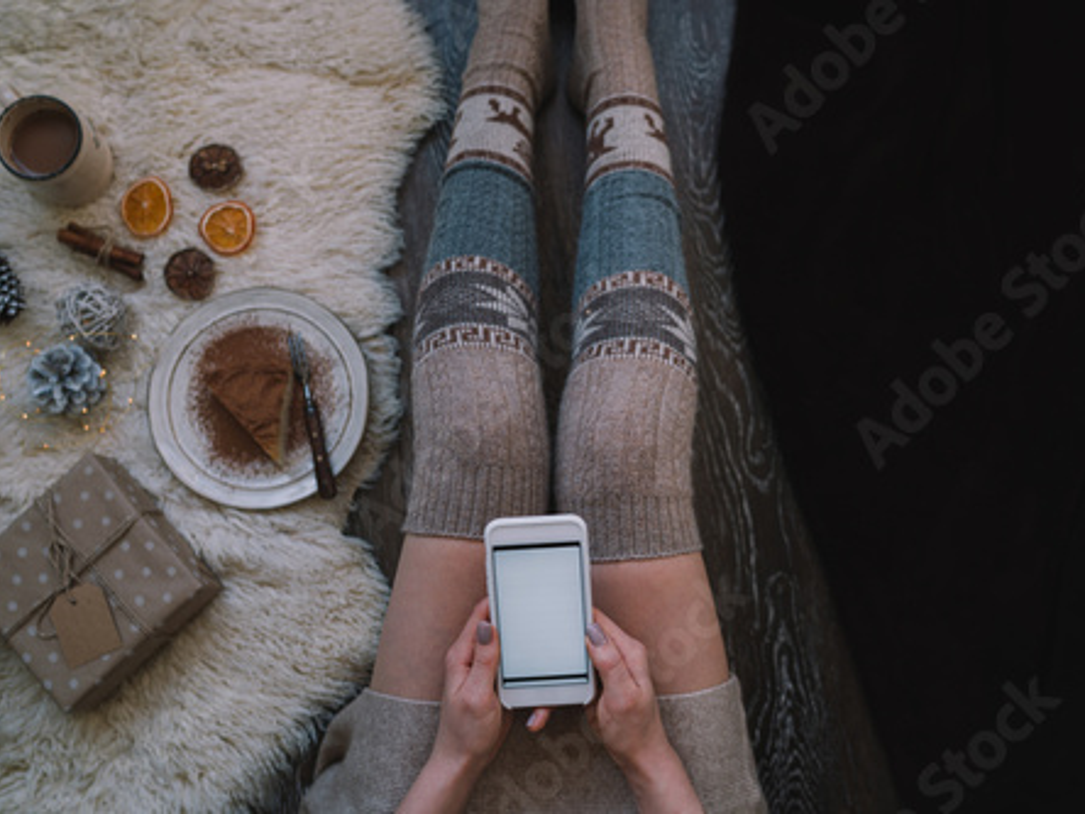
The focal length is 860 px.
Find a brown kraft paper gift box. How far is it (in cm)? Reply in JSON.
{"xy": [89, 583], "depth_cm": 74.7}
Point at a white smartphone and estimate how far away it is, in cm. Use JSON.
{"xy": [541, 609], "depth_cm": 61.5}
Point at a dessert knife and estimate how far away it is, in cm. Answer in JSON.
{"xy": [311, 419], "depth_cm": 80.2}
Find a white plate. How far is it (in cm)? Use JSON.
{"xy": [328, 397], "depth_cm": 82.1}
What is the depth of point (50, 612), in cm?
74.9
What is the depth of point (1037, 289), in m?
0.755
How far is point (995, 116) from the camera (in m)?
0.801
